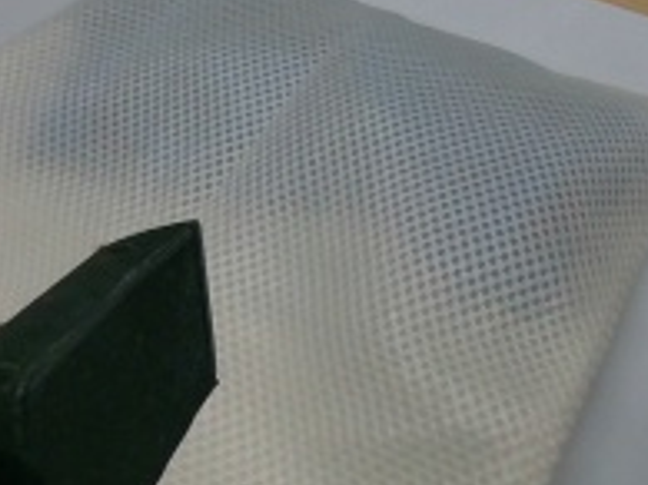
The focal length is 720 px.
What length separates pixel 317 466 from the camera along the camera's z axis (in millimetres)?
204

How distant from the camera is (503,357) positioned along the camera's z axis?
20.6cm

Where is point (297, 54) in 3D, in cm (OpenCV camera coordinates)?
(-0.9, -7.4, 28.6)

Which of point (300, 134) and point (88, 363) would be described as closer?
point (88, 363)

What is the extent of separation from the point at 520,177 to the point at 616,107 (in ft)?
0.21

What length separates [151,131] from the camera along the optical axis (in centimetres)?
28.1

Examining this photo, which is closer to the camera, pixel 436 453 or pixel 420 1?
pixel 436 453

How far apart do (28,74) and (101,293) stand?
25.1 centimetres

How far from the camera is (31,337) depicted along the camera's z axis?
0.240ft

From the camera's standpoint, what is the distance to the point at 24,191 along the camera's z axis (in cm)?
28.3

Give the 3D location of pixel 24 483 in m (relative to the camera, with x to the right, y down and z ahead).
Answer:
(-0.025, 0.020, 0.068)

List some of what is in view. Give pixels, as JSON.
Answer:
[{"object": "mesh", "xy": [343, 207]}]

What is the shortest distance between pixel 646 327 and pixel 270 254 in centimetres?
12.7

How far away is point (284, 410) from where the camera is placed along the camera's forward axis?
216 mm

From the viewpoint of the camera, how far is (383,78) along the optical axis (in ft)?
0.88

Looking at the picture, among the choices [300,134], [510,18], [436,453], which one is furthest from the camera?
[510,18]

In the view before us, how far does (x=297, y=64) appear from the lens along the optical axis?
0.28m

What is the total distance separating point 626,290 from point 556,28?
0.18 metres
